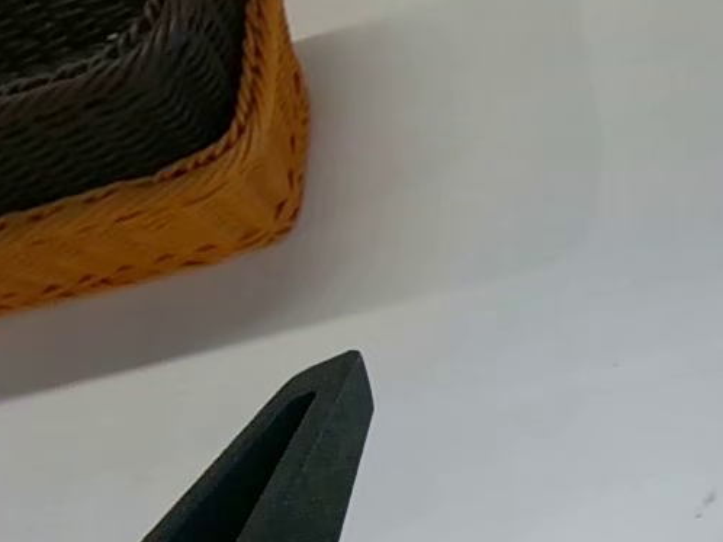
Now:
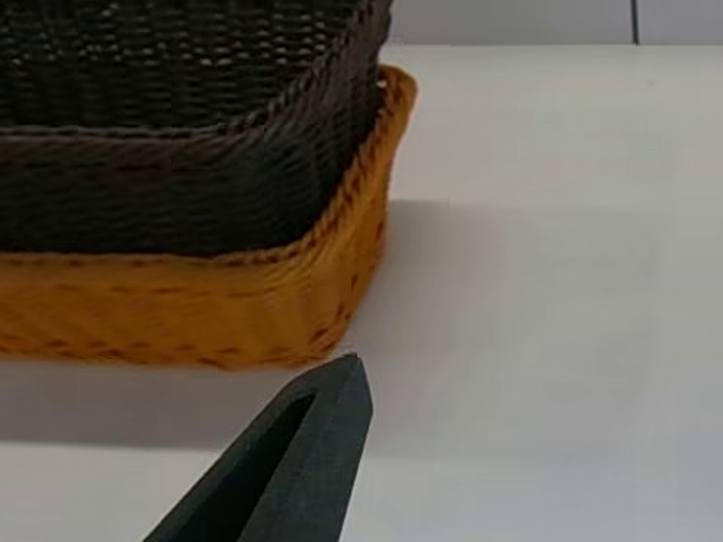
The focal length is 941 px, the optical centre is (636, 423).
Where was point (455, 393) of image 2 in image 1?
[422, 227]
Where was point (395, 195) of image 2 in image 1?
[298, 38]
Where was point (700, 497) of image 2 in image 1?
[669, 263]
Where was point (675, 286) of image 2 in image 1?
[596, 55]
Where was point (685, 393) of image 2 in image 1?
[632, 164]
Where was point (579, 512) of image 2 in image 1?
[566, 308]
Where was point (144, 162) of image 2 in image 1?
[55, 105]
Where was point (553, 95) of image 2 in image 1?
out of view
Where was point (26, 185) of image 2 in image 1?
out of view
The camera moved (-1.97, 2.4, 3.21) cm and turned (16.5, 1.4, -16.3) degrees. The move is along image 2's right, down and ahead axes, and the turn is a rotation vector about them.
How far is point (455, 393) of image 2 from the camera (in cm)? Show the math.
In image 1: (422, 227)
Lens distortion: small
With the camera's turn undone = (422, 227) rotated by (-16.5, -1.4, 16.3) degrees = (428, 443)
Disparity in y = 443 − 393 = 50 px
Pixels from centre = 443 − 423 = 20 px
Depth = (focal length × move down − pixels from centre × move ahead) / disparity = (941 × 2.4 − 20 × 3.21) / 50 = (2258.4 − 64.2) / 50 = 2194.2 / 50 = 43.9 cm
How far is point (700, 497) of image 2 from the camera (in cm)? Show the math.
In image 1: (669, 263)
Lens distortion: small
With the camera's turn undone = (669, 263) rotated by (-16.5, -1.4, 16.3) degrees = (651, 545)
Disparity in x = 651 − 700 = -49 px
Pixels from centre = 651 − 636 = 15 px
Depth = (focal length × move right − pixels from centre × move ahead) / disparity = (941 × (-1.97) − 15 × 3.21) / (-49) = (-1853.77 − 48.15) / (-49) = -1901.92 / (-49) = 38.8 cm
